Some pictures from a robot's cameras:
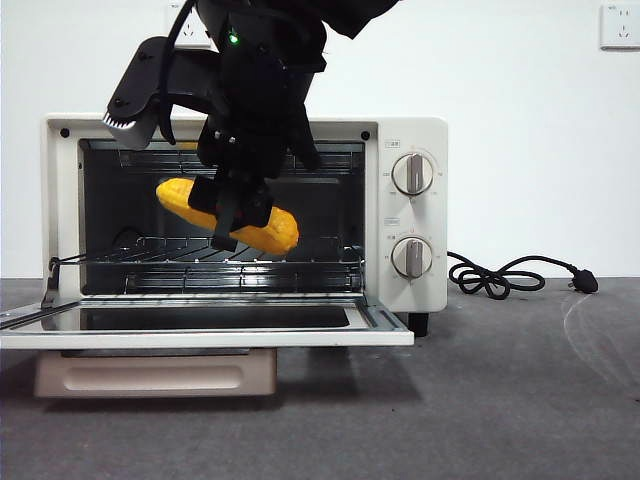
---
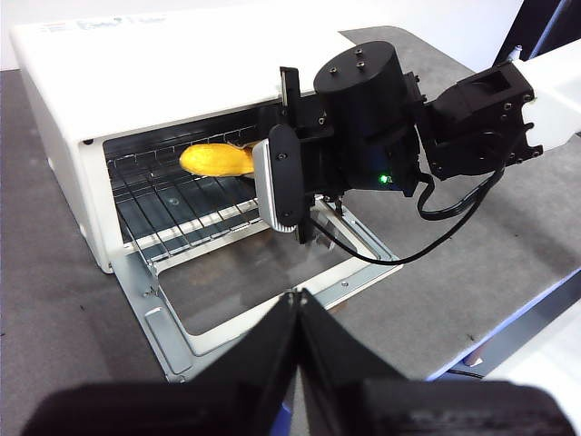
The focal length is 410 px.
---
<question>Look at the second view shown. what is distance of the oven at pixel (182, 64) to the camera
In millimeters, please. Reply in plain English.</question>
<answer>Somewhere near 407 millimeters.</answer>
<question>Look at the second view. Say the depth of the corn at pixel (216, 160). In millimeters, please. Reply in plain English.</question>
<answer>Its depth is about 372 millimeters.</answer>
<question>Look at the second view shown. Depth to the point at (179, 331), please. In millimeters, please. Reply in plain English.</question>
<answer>415 millimeters from the camera.</answer>
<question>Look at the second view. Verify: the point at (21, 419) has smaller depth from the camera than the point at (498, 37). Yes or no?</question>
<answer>Yes</answer>
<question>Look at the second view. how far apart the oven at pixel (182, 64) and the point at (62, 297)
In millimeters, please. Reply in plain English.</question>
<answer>Straight line: 273 millimeters.</answer>
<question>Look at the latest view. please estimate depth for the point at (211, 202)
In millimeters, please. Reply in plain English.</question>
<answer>Estimated at 494 millimeters.</answer>
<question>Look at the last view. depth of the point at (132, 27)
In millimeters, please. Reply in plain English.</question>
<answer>Roughly 442 millimeters.</answer>
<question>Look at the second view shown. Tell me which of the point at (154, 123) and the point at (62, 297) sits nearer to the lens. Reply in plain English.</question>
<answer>The point at (154, 123) is closest.</answer>
